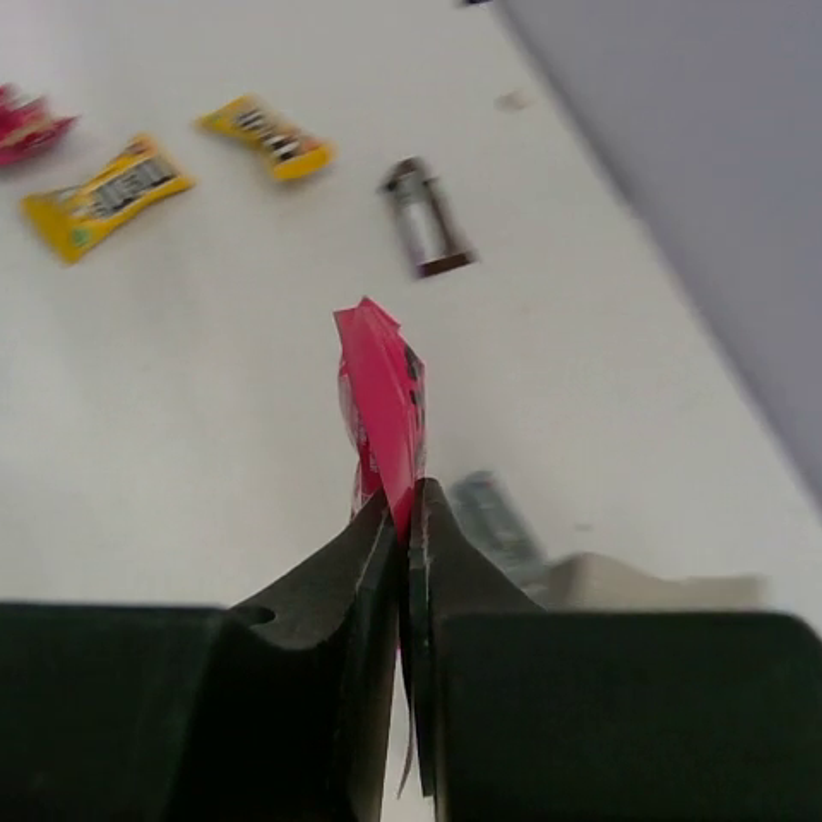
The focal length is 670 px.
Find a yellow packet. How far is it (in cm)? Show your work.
Location: (74, 218)
Endpoints: (42, 234), (165, 154)
Span in the image = √((165 − 42)² + (234 − 154)²) = 147 px
True span ≈ 12.7 cm
Distance from the camera = focal length × true span / span in the image = 670 × 12.7 / 147 = 57.9 cm
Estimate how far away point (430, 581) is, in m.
0.09
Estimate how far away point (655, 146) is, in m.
0.65
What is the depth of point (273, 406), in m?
0.54
